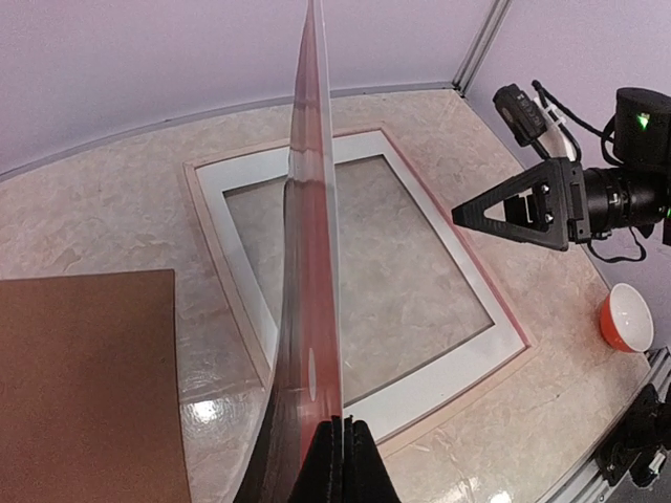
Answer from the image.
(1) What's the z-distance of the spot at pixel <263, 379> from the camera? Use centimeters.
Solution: 36.7 cm.
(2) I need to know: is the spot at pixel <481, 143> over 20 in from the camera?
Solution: Yes
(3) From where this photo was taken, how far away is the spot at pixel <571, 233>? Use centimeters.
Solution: The spot at pixel <571, 233> sits about 24.0 cm away.
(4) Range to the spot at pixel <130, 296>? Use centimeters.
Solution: Depth: 37.9 cm.
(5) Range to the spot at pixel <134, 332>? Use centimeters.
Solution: Roughly 35.9 cm.
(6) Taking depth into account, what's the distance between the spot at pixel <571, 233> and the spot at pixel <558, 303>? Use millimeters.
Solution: About 315 mm.
